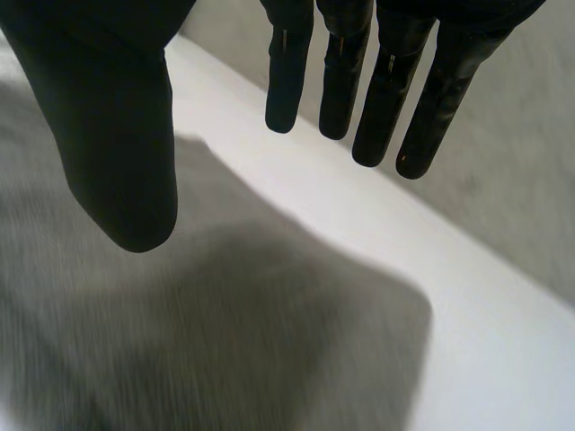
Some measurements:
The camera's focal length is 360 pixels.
Operator: Give me the depth of the point at column 568, row 318. Use inches. Round it.
Robot: 20 inches
Operator: Is the camera more than 10 inches away from the point at column 506, row 145?
Robot: yes
Operator: Judging from the image, how far is the point at column 443, row 145 from the point at column 513, row 140? Use inches. Round it.
Robot: 4 inches
Operator: How much distance separates the camera from the point at column 489, row 195? Use inches. Round it.
Robot: 23 inches
Operator: What distance is the point at column 513, row 140 from the camera at? Use inches. Round it.
Robot: 22 inches
Operator: From the camera, how far is the point at column 544, row 219? Use inches. Round it.
Robot: 22 inches
Operator: If I'm looking through this camera, how far away is the point at column 443, row 145? Use inches. Round it.
Robot: 24 inches
